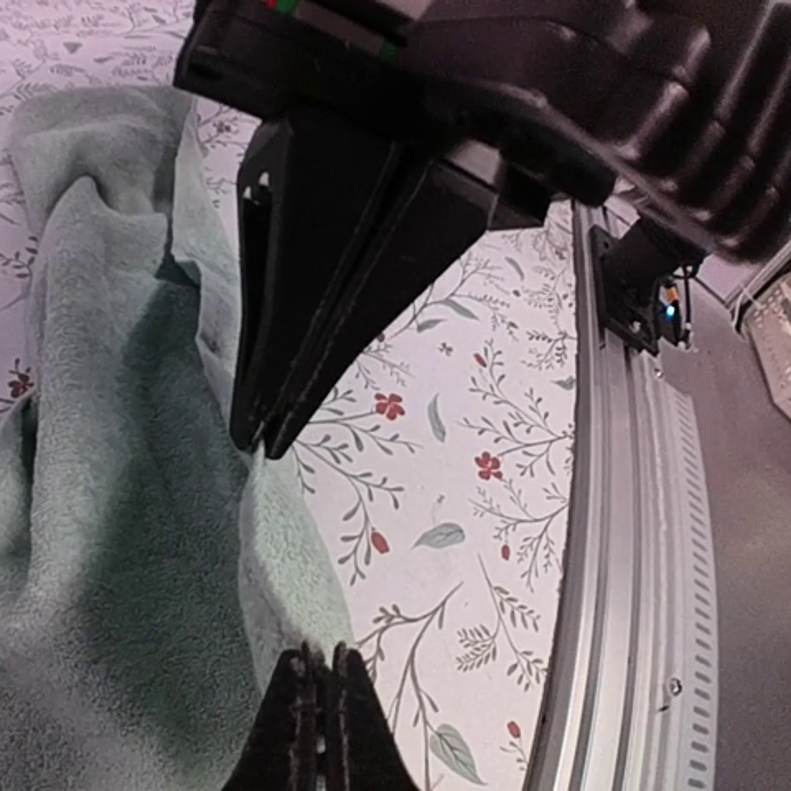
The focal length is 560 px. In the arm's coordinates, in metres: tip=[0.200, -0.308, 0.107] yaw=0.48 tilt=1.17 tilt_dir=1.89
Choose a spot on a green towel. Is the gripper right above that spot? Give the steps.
Green towel: pixel (139, 567)
Spot straight below the gripper: (216, 716)
Offset right in the image ≈ -0.031 m
Offset up in the image ≈ 0.046 m
Image right, in the arm's axes = (cos(yaw), sin(yaw)) = (cos(0.48), sin(0.48)) = (0.887, 0.462)
Image up, in the arm's axes = (-sin(yaw), cos(yaw)) = (-0.462, 0.887)
Move = offset right × image right + offset up × image up = -0.031 × (0.887, 0.462) + 0.046 × (-0.462, 0.887) = (-0.049, 0.026) m
New position = tip + move = (0.200, -0.308) + (-0.049, 0.026) = (0.151, -0.282) m
Distance to move = √((-0.049)² + 0.026²) = 0.055 m
Lined up (within 0.02 m)? 0.055 ≥ 0.02, so no
